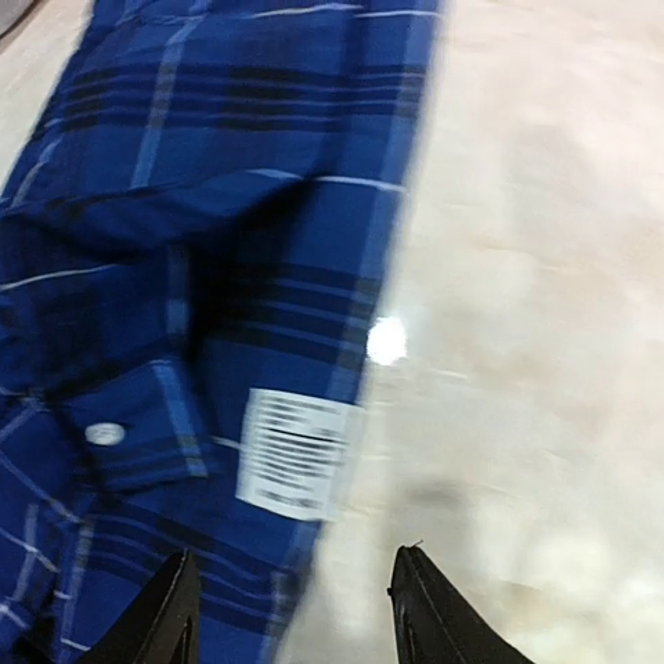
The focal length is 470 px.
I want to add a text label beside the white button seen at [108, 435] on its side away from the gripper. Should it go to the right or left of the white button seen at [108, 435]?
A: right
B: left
B
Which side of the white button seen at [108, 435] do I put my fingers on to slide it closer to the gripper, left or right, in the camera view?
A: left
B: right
A
